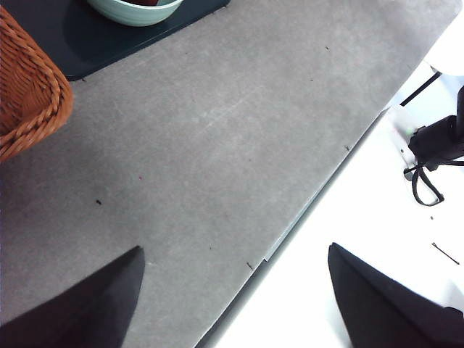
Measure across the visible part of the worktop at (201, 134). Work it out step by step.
True size ~ 25.5 cm
Opposite edges: (116, 63), (297, 214)
Apparent size = sqrt((297 - 116)**2 + (214 - 63)**2) = 236 px
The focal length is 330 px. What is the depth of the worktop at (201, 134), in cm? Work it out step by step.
Distance from the camera = focal length * true size / apparent size = 330 * 25.5 / 236 = 35.7 cm
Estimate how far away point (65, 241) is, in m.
0.275
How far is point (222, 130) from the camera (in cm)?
37.2
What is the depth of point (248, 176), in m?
0.369
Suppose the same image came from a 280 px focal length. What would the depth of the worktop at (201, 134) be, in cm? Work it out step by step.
Distance from the camera = focal length * true size / apparent size = 280 * 25.5 / 236 = 30.3 cm
